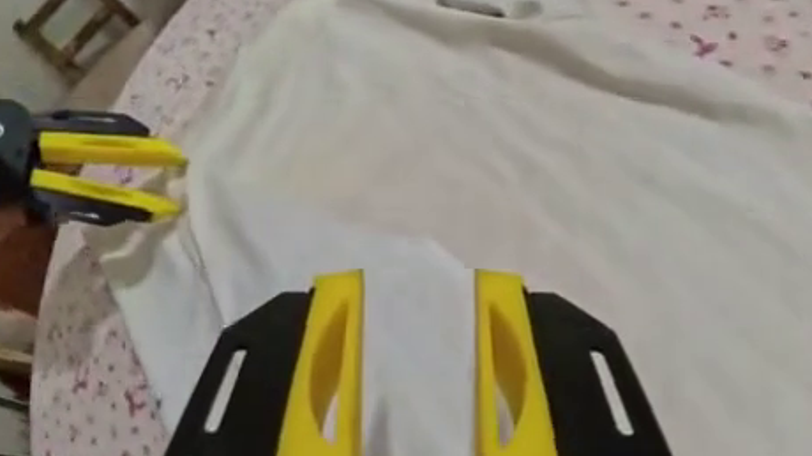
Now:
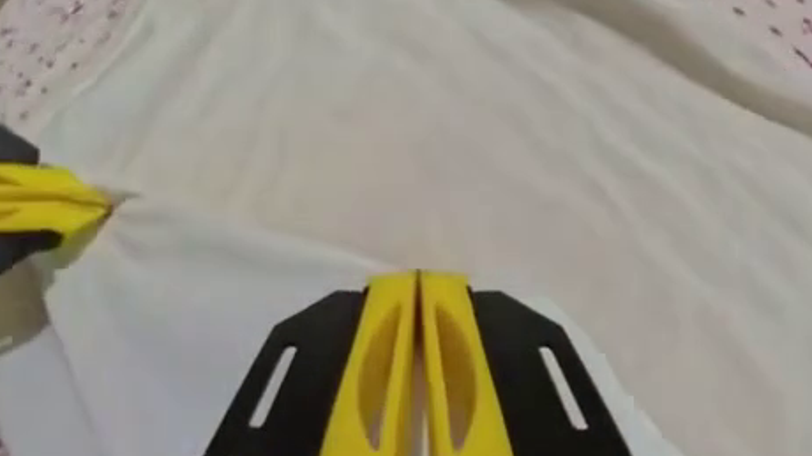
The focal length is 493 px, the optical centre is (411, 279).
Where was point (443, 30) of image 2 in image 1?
[410, 78]
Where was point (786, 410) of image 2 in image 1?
[617, 317]
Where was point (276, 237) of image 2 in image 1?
[302, 223]
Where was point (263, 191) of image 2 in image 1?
[297, 197]
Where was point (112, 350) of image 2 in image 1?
[207, 296]
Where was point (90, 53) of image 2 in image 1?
[196, 113]
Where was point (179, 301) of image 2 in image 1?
[246, 264]
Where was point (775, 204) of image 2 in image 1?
[633, 166]
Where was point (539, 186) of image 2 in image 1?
[455, 176]
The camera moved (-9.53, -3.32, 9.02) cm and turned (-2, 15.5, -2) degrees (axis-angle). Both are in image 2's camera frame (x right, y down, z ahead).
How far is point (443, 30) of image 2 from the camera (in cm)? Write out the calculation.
In image 1: (410, 78)
Lens distortion: too large to triangulate
Estimated depth ≈ 21.3 cm
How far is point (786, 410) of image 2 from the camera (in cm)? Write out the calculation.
In image 1: (617, 317)
Lens distortion: too large to triangulate
Estimated depth ≈ 13.6 cm
